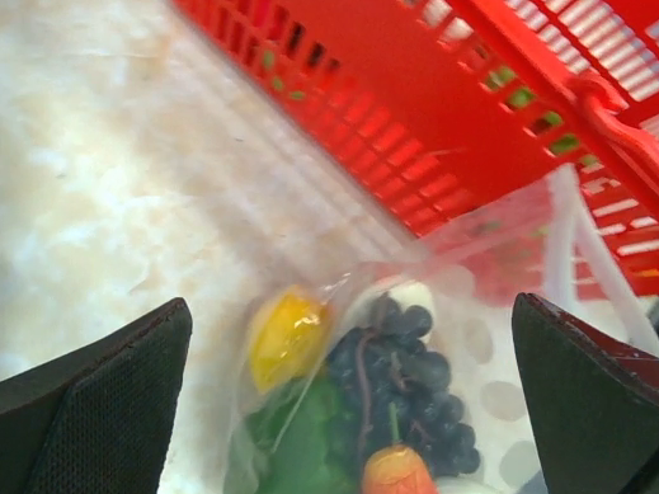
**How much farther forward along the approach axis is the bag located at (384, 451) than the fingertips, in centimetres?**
Looks like 1.6 cm.

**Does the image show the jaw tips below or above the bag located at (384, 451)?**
The jaw tips appear above the bag located at (384, 451) in the image.

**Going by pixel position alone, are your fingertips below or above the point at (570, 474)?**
The fingertips appear above the point at (570, 474) in the picture.

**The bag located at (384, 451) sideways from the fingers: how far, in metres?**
Best guess: 0.015 m right.

